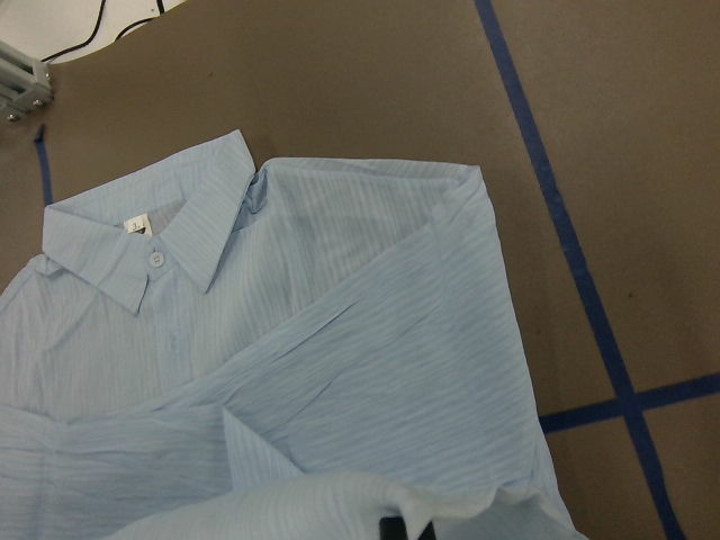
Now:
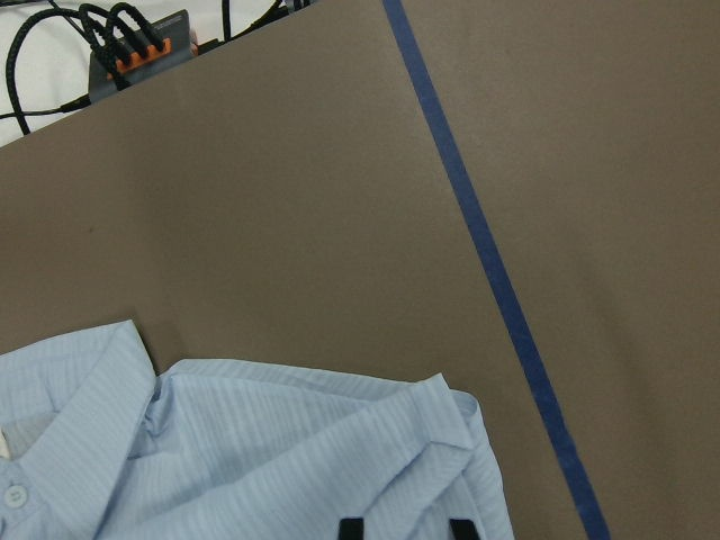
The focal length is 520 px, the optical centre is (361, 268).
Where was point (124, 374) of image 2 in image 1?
[233, 167]
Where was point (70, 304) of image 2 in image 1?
[195, 127]
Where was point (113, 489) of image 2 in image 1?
[223, 248]
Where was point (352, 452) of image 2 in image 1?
[393, 214]
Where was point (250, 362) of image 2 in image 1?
[322, 158]
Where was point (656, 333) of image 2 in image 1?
[635, 114]
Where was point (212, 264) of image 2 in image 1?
[296, 91]
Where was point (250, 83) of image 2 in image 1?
out of view
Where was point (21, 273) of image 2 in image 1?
[162, 109]
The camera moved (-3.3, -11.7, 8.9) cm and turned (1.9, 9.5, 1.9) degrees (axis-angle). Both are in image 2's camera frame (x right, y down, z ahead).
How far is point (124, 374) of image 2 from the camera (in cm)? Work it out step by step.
Match in image 1: (233, 167)
Lens distortion: small
Without the rotation = (233, 167) rotated by (-1.9, -9.5, -1.9) degrees = (135, 186)
Parallax in y = 186 - 374 = -188 px
Pixels from centre = 186 - 268 = -82 px
Depth = (focal length × move down - pixels from centre × move ahead) / parallax = (520 × (-11.7) - (-82) × 8.9) / (-188) = (-6084 - (-729.8)) / (-188) = -5354.2 / (-188) = 28.5 cm
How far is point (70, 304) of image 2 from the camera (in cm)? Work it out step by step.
Match in image 1: (195, 127)
Lens distortion: small
Without the rotation = (195, 127) rotated by (-1.9, -9.5, -1.9) degrees = (91, 143)
Parallax in y = 143 - 304 = -161 px
Pixels from centre = 143 - 268 = -125 px
Depth = (focal length × move down - pixels from centre × move ahead) / parallax = (520 × (-11.7) - (-125) × 8.9) / (-161) = (-6084 - (-1112.5)) / (-161) = -4971.5 / (-161) = 30.9 cm
